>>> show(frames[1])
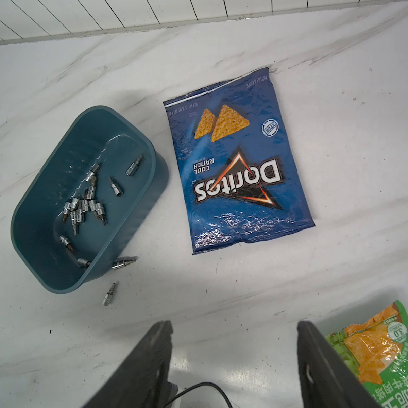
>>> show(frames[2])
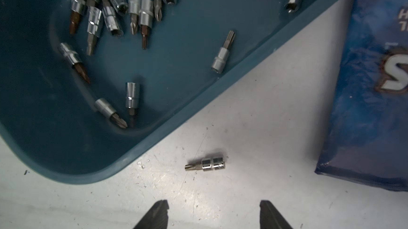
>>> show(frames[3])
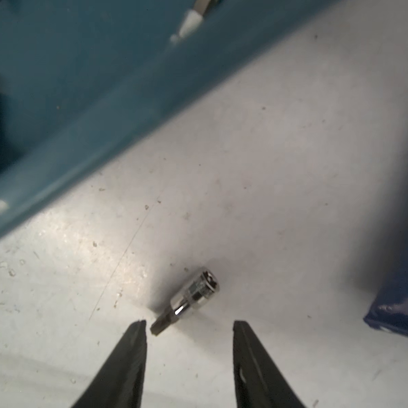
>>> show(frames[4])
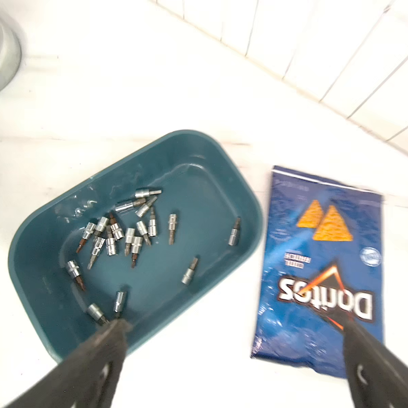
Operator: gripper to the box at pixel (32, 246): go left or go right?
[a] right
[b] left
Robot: b
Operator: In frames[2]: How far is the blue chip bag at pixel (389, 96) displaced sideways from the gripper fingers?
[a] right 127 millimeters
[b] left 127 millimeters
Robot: a
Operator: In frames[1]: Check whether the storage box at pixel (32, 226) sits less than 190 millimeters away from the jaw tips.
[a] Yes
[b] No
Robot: b
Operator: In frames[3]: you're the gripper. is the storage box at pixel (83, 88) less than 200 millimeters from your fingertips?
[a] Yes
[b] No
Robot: a
